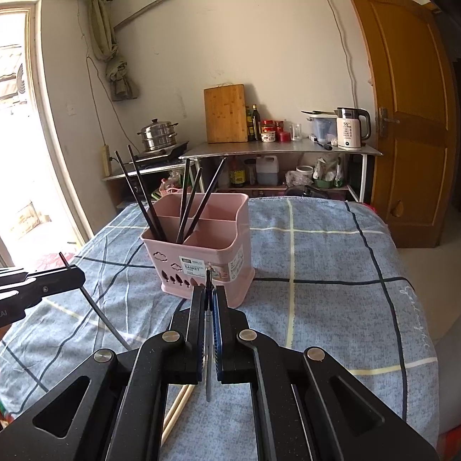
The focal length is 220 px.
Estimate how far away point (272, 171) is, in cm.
141.0
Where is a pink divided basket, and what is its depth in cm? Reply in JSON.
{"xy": [186, 258], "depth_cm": 28.7}
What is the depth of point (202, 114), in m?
1.466
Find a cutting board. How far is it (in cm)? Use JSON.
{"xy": [226, 117], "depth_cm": 137.6}
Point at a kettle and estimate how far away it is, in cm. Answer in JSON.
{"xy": [350, 136], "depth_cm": 86.8}
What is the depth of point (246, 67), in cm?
116.8
